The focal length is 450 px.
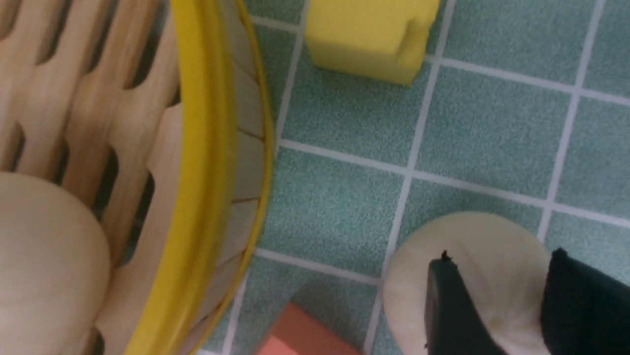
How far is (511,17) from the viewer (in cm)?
14.7

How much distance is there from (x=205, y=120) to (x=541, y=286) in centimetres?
10.2

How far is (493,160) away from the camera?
14.8 centimetres

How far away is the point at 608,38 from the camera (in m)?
0.143

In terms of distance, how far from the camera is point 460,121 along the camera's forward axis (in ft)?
0.495

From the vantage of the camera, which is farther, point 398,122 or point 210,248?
point 398,122

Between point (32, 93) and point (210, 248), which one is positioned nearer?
point (210, 248)

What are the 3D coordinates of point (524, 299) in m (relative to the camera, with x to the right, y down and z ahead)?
(0.056, 0.032, 0.126)

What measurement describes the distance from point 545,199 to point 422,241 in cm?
4.4

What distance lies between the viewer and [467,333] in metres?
0.084

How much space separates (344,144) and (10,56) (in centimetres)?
12.3

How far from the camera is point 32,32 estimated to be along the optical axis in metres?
0.157

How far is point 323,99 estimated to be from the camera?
163mm

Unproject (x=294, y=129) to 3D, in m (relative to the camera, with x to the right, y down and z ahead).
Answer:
(-0.011, -0.021, 0.165)

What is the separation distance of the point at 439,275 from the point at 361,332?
0.066 meters

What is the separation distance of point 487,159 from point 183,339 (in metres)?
0.107

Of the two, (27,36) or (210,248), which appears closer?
(210,248)

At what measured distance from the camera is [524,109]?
0.145 m

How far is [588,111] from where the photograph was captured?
143 mm

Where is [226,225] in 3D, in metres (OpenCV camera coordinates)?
(-0.026, 0.011, 0.118)

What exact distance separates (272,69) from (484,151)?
81 mm
